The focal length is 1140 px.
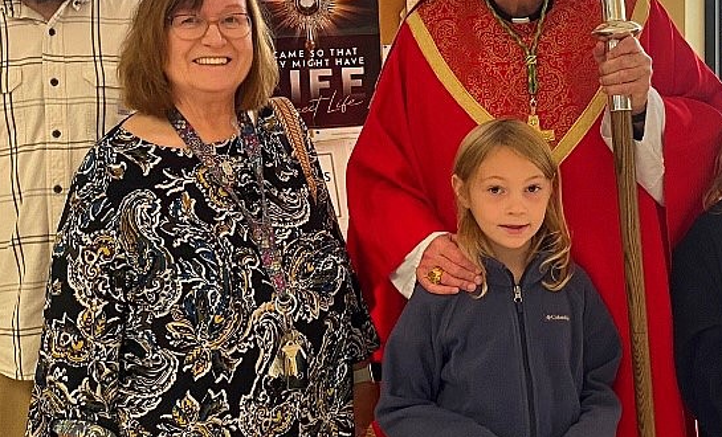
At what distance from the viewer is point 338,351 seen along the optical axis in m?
1.81

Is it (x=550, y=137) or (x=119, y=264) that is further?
(x=550, y=137)

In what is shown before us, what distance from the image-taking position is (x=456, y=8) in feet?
7.14

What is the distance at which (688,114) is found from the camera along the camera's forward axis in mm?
2075

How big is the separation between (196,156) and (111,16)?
55 cm

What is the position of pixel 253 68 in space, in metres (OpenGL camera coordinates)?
(-0.17, 0.24, -1.80)

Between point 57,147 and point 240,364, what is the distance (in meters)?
0.62

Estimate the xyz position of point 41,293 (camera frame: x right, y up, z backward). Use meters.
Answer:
(-0.56, -0.13, -2.06)

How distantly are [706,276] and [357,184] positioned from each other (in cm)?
66

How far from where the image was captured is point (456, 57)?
214 cm

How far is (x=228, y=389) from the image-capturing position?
1.67 m

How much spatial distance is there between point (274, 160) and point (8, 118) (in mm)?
567

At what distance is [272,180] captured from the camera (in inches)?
69.0

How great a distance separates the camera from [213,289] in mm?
1646

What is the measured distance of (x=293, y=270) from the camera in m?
1.72

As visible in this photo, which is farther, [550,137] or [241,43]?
[550,137]

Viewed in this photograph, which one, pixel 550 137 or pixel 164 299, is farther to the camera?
pixel 550 137

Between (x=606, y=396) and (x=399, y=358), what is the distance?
0.34 metres

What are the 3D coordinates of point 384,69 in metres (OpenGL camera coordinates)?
(0.05, 0.29, -2.24)

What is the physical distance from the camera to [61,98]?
2.05 metres

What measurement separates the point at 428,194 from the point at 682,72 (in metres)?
0.54
